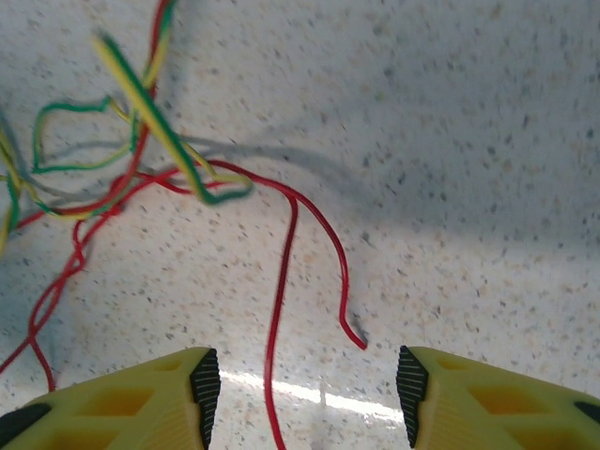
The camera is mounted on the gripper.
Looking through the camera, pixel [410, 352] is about 8.3 cm away.
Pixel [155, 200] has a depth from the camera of 18.1 cm.
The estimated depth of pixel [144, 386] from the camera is 7.1 cm.
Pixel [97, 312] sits 19.5 cm from the camera.
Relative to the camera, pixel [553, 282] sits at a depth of 13.8 cm.
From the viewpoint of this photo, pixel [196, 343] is 18.1 cm away.
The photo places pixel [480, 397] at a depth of 7.0 cm.
